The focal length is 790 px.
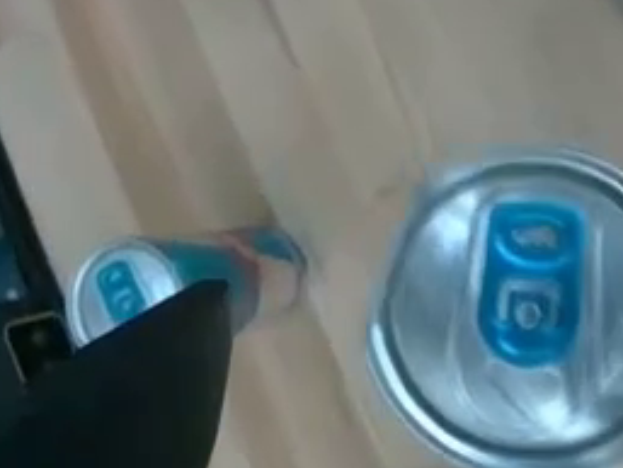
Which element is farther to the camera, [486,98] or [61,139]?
[61,139]

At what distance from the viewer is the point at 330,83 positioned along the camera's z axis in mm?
421

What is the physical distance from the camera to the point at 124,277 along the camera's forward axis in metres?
0.314

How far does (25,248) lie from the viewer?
489 millimetres

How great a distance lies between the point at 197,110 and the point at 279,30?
2.56 inches

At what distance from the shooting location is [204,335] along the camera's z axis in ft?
0.315

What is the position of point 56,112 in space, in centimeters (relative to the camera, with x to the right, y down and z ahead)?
(-14.9, -7.2, 48.2)

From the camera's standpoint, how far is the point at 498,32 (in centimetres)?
24.7

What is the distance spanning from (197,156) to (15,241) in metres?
0.127

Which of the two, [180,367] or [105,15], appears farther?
[105,15]

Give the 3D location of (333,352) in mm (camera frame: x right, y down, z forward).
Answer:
(13, 63, 425)

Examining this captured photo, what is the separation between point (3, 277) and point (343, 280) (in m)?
0.211

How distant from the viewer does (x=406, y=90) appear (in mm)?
259

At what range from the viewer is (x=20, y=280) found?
0.486 m

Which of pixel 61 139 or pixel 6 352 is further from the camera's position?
pixel 61 139

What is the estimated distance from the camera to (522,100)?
0.802 feet

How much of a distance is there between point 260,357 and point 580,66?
0.261 meters

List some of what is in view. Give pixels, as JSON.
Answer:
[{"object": "blue-tabbed can", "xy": [532, 318]}]
